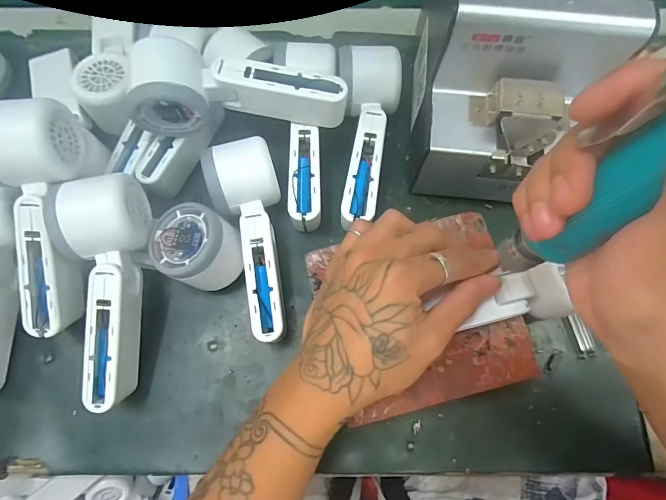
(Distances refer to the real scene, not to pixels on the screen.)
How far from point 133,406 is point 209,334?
0.077m

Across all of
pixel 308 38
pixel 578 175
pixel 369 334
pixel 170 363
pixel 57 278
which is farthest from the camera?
pixel 308 38

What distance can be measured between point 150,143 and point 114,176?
0.217 feet

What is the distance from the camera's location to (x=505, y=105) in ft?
0.923

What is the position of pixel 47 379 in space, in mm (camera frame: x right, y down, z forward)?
(-227, 103, 324)

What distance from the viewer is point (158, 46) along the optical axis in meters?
0.316

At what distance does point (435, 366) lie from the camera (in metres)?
0.291

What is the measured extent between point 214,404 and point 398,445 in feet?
0.477

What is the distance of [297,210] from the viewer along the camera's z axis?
33.0 centimetres

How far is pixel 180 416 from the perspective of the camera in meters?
0.316

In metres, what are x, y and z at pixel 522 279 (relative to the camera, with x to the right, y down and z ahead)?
(0.135, 0.021, 0.290)

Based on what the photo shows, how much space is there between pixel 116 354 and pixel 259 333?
99 mm

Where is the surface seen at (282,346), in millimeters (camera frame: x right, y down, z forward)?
(-41, 78, 332)

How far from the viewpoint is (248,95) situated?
12.56 inches

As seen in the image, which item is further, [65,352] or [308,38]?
[308,38]

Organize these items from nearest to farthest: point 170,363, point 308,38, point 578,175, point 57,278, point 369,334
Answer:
point 578,175, point 369,334, point 57,278, point 170,363, point 308,38

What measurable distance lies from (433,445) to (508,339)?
0.323 ft

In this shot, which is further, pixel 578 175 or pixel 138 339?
pixel 138 339

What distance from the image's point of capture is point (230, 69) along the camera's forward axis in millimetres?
308

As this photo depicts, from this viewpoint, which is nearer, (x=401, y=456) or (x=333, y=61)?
(x=401, y=456)

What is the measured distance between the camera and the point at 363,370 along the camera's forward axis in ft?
0.767

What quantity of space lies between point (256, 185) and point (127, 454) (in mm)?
225

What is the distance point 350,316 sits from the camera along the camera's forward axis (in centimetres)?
23.8
